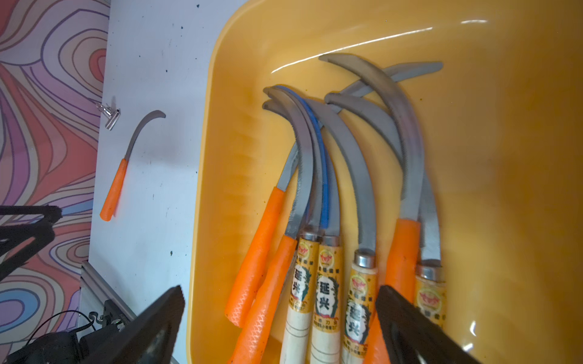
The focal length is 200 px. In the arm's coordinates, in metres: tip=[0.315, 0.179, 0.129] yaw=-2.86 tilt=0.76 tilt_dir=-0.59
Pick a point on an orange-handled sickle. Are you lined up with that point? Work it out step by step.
Orange-handled sickle: pixel (247, 281)
Going straight down, the gripper lands at: (342, 254)
Error right in the picture ≈ -0.101 m
Error up in the picture ≈ -0.039 m
Picture right, in the arm's axes = (cos(yaw), sin(yaw)) = (cos(-2.86), sin(-2.86)) = (-0.961, -0.278)
Picture up, in the arm's axes = (-sin(yaw), cos(yaw)) = (0.278, -0.961)
Move = error right × picture right + error up × picture up = -0.101 × (-0.961, -0.278) + (-0.039) × (0.278, -0.961) = (0.086, 0.066) m
Goal = tip + move = (0.315, 0.179) + (0.086, 0.066) = (0.401, 0.245) m
Length of the move = √(0.086² + 0.066²) = 0.108 m
Lined up (within 0.02 m)? 0.108 ≥ 0.02, so no
